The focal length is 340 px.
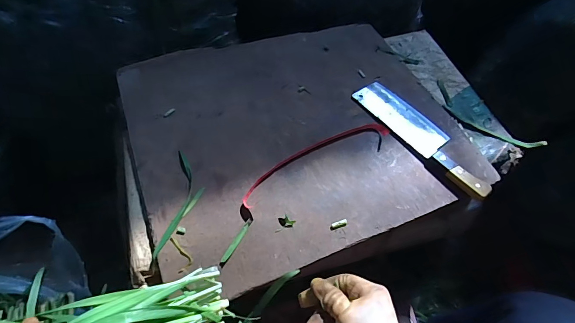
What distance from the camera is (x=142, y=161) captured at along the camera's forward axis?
0.541 metres

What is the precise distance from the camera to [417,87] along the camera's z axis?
633 mm

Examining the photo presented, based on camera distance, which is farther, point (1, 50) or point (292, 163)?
point (1, 50)

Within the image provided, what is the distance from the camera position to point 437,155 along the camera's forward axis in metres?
0.536

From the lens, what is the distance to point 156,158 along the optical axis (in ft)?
1.777

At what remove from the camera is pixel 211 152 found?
0.545 m

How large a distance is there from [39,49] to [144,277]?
0.503 meters

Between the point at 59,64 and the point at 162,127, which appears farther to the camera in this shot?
the point at 59,64

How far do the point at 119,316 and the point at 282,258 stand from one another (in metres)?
0.214

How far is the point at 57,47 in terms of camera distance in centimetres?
65.5

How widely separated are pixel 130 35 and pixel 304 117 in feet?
1.231

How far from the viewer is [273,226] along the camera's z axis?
484mm

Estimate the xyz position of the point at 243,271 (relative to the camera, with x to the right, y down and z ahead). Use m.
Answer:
(-0.058, 0.146, 0.454)

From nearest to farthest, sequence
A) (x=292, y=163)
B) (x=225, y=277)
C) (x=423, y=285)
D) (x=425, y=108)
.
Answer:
(x=225, y=277)
(x=292, y=163)
(x=425, y=108)
(x=423, y=285)

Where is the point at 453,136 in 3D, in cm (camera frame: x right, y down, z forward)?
(28.0, -4.2, 57.1)

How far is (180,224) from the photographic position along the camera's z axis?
48.3cm

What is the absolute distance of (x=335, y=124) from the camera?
1.916ft

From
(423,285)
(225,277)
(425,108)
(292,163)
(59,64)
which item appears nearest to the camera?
(225,277)

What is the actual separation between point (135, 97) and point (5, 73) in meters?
0.327

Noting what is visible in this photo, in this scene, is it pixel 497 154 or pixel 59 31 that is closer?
pixel 497 154

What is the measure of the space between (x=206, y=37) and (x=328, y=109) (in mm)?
348

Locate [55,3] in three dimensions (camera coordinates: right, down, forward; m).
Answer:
(-0.421, -0.287, 0.626)

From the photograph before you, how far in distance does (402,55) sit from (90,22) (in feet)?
1.967
